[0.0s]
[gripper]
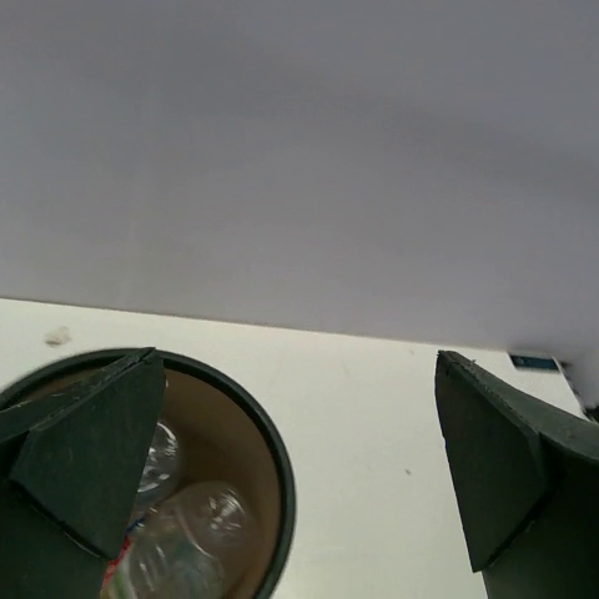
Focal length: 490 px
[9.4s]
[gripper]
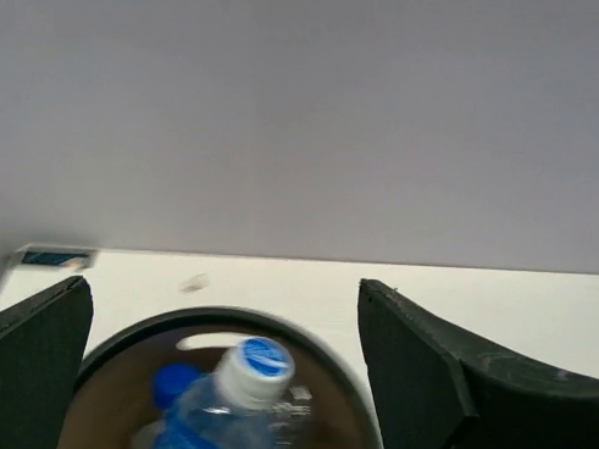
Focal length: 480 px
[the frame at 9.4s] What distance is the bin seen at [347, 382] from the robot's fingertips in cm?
Estimated at 17.8 centimeters.

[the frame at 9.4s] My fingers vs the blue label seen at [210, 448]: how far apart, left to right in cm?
About 1.0 centimeters to the left, I think.

